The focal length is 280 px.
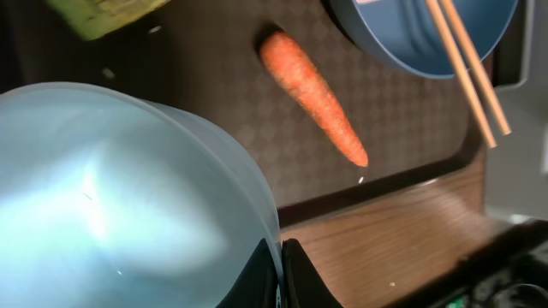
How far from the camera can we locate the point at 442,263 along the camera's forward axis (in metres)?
0.33

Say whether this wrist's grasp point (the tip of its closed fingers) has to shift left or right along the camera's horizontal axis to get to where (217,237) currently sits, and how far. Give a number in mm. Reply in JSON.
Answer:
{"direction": "left", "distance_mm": 27}

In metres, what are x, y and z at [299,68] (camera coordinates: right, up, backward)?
(0.015, 0.057, -0.185)

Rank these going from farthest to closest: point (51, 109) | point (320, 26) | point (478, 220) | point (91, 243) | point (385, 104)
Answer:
point (478, 220), point (385, 104), point (320, 26), point (91, 243), point (51, 109)

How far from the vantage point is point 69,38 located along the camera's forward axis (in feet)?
0.51

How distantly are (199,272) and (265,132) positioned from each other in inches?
4.32

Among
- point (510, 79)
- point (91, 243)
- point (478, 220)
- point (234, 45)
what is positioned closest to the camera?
point (91, 243)

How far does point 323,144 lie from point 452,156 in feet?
0.57

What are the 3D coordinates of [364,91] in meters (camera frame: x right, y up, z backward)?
(0.078, 0.055, -0.245)

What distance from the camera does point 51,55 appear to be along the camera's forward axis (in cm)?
15.2

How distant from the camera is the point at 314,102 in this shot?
19.8cm

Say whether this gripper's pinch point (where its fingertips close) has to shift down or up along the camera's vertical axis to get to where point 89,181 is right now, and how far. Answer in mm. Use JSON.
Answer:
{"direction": "up", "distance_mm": 21}

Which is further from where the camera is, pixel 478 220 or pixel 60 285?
pixel 478 220

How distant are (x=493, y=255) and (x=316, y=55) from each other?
373 millimetres

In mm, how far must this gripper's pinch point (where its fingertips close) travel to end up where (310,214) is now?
138

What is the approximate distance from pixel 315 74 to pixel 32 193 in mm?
167

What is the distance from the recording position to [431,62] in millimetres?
235

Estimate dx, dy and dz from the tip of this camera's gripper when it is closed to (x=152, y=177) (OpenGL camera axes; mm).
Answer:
(-56, 23, -33)

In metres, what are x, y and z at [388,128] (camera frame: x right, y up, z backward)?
(0.106, 0.024, -0.263)

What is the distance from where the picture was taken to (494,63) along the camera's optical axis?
1.031 ft

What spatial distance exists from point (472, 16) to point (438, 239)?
0.778ft

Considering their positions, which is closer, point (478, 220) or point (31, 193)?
point (31, 193)

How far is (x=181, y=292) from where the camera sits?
0.14 meters

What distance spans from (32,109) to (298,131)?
16.3 centimetres

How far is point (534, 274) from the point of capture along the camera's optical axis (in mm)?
349

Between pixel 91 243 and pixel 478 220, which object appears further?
pixel 478 220

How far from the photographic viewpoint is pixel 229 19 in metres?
0.19
